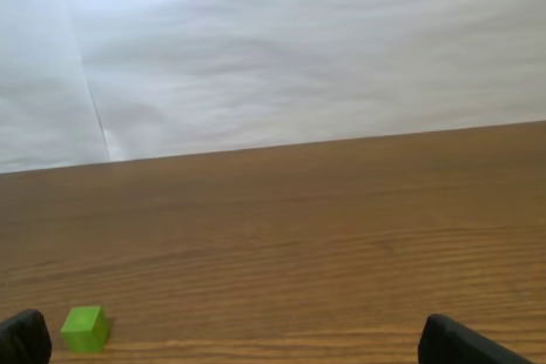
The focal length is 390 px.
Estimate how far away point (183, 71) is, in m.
0.580
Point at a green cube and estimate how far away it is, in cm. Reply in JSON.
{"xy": [86, 329], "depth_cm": 31.2}
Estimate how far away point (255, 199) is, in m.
0.504
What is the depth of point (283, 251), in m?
0.405
